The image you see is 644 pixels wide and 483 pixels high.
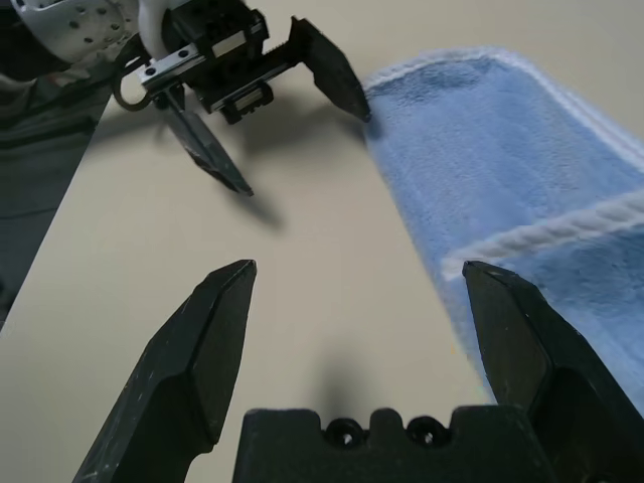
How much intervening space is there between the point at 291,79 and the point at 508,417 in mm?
289

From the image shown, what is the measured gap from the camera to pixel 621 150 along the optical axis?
0.178 metres

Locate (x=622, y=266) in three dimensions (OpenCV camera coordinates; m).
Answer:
(0.111, 0.008, 0.144)

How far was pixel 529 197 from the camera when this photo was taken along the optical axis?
0.178 metres

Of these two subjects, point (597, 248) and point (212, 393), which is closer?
point (212, 393)

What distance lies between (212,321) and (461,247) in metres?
0.120

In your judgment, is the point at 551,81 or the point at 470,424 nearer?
the point at 470,424

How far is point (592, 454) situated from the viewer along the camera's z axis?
0.221 feet

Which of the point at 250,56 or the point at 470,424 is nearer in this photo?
the point at 470,424

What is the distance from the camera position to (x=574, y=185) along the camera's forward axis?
0.177 metres

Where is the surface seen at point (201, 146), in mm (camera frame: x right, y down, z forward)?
(-57, -48, 195)

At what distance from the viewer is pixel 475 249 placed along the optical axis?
0.539ft

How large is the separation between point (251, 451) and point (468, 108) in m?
0.221

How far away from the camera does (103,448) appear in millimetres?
61

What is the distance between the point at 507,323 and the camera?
0.305 ft

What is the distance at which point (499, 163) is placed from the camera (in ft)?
0.638

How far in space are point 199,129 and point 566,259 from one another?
17.4 cm

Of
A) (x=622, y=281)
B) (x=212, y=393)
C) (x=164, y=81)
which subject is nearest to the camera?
(x=212, y=393)

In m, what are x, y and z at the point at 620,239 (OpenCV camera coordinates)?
(0.112, -0.001, 0.146)

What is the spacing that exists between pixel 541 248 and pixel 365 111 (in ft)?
0.396

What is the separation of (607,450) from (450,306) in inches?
3.74

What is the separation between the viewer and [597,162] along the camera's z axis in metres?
0.179

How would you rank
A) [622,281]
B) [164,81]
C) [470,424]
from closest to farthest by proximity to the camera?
[470,424] → [622,281] → [164,81]
